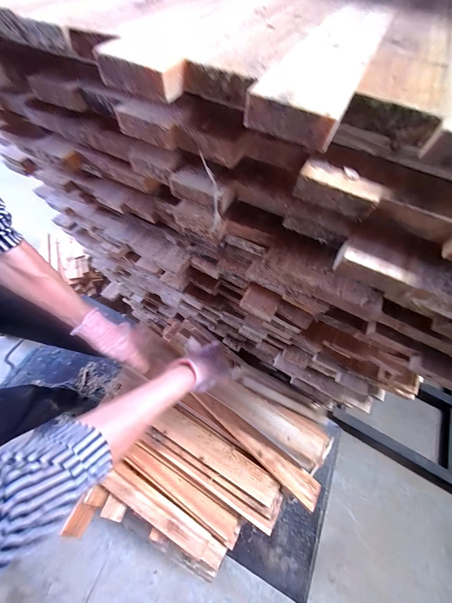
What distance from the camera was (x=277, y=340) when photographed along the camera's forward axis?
1.733 ft

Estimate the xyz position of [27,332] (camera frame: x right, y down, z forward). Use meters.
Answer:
(-0.476, 0.074, 0.503)

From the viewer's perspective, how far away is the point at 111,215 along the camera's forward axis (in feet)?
1.46

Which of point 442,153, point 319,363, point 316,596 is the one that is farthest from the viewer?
point 316,596

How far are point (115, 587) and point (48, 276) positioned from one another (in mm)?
1777

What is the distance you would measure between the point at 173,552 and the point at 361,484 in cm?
119.6

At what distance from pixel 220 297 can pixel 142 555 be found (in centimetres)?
165.3

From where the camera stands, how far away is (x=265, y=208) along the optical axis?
0.22 meters

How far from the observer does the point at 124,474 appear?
617 mm

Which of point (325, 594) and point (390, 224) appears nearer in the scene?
point (390, 224)

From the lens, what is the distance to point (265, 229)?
0.773ft

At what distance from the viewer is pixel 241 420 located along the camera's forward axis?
22.26 inches

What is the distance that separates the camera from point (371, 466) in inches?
53.61

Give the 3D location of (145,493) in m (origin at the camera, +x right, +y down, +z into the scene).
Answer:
(-0.233, 0.557, 0.606)

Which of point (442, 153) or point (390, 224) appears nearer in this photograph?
point (442, 153)

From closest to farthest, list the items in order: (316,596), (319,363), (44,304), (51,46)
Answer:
(51,46), (44,304), (319,363), (316,596)

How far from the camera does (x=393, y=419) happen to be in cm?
145.1

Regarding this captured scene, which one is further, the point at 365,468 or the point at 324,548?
the point at 365,468

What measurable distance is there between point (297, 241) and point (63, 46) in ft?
0.93

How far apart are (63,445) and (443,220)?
14.89 inches

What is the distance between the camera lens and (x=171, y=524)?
58.2 centimetres

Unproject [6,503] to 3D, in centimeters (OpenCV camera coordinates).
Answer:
(-16.6, 15.2, 15.8)

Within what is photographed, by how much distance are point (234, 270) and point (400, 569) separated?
6.656ft
